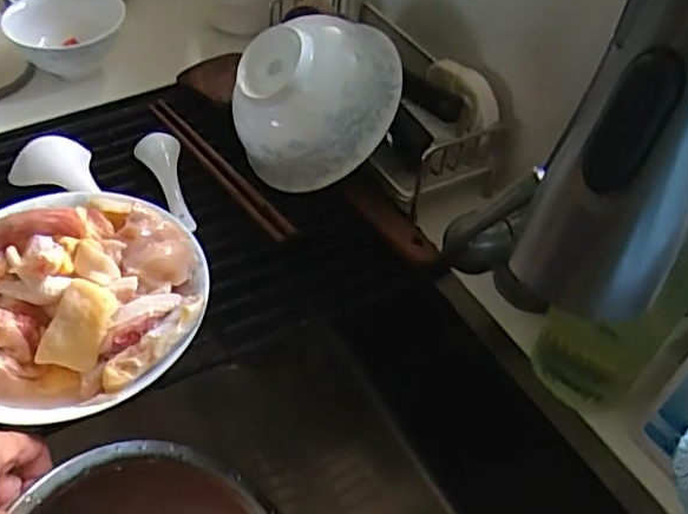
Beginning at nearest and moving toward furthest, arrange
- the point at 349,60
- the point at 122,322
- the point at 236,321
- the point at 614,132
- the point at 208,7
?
1. the point at 614,132
2. the point at 122,322
3. the point at 236,321
4. the point at 349,60
5. the point at 208,7

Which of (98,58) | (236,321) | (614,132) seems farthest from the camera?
(98,58)

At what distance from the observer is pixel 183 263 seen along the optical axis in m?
0.46

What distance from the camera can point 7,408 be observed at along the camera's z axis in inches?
15.24

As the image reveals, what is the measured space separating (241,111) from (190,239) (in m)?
0.14

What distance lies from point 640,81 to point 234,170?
1.378 feet

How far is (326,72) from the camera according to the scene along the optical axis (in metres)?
0.54

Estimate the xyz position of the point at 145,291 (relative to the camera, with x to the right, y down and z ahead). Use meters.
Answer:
(-0.134, 0.023, 0.441)

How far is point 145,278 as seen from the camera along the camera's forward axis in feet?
1.45

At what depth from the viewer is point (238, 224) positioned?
1.806 ft

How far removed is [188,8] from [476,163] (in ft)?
1.32

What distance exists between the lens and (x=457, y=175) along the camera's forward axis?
570 millimetres

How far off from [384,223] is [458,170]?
3.09 inches

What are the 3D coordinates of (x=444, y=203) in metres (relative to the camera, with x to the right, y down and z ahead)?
(0.080, -0.043, 0.570)

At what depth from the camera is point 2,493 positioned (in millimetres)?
365

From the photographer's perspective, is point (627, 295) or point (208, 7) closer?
point (627, 295)

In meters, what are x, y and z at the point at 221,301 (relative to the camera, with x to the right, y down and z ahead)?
(-0.093, 0.033, 0.500)

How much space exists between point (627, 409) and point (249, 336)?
25.4 centimetres

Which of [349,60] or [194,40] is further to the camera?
[194,40]

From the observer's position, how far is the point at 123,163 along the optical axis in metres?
0.59

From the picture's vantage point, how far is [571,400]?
458 millimetres

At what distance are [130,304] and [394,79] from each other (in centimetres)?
27.7

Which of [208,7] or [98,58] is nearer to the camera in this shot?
[98,58]
